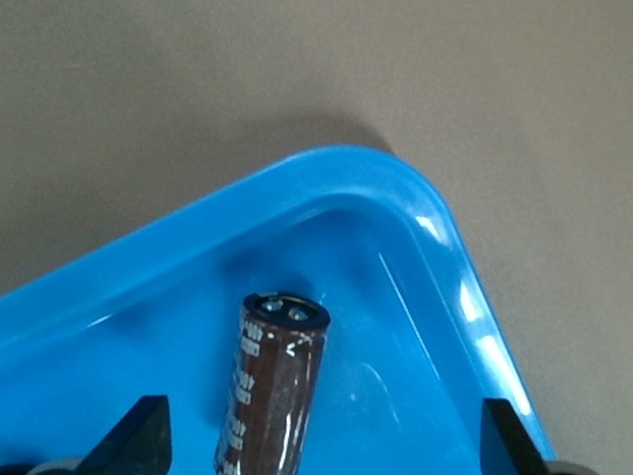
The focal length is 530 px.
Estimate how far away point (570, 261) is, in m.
0.20
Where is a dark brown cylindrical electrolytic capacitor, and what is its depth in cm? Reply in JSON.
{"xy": [270, 391], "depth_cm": 15.9}
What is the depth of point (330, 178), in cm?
14.7
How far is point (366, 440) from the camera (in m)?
0.20
